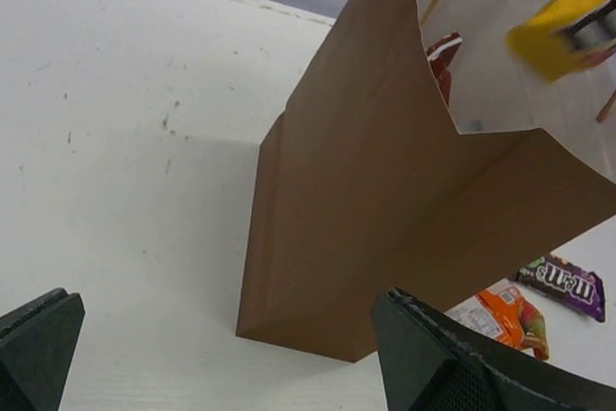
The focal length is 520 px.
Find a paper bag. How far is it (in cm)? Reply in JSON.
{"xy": [386, 186], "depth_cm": 26.2}
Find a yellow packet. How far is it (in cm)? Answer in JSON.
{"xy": [611, 1], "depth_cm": 19.7}
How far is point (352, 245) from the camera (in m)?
0.296
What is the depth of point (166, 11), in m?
0.578
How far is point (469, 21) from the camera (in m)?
0.375
